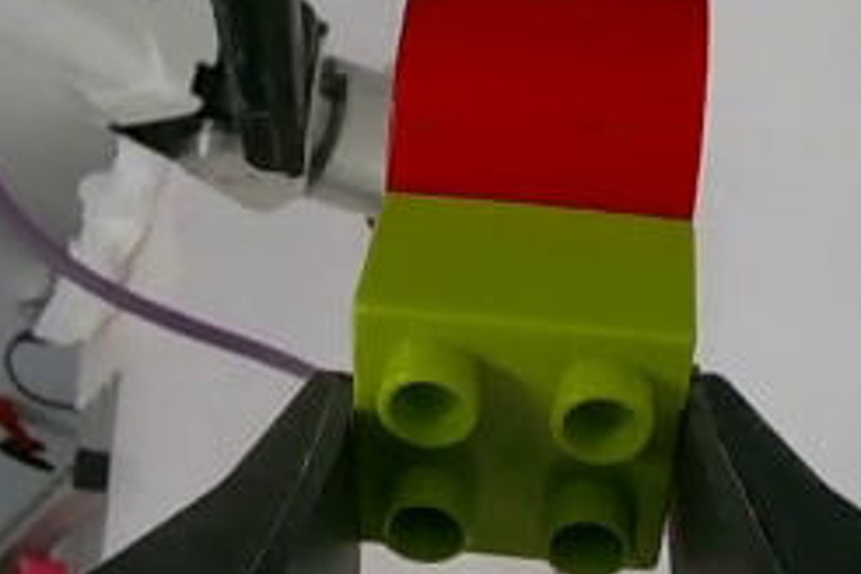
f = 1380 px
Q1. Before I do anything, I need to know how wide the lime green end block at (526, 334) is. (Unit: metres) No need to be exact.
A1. 0.03m.

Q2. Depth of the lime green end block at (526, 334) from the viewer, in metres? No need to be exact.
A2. 0.13m.

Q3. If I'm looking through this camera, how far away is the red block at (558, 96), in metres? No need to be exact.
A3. 0.14m.

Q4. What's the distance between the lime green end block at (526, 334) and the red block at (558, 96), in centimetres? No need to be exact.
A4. 3cm.

